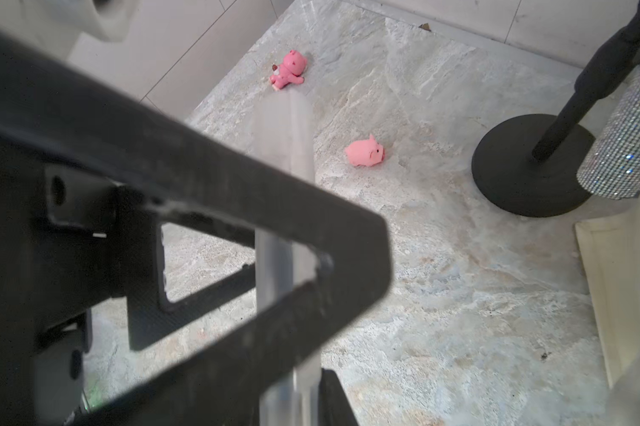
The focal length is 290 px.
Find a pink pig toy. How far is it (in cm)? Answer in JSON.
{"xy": [293, 65], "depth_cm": 46.6}
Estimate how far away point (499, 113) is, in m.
0.353
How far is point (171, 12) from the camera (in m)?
0.489
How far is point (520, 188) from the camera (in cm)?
30.2
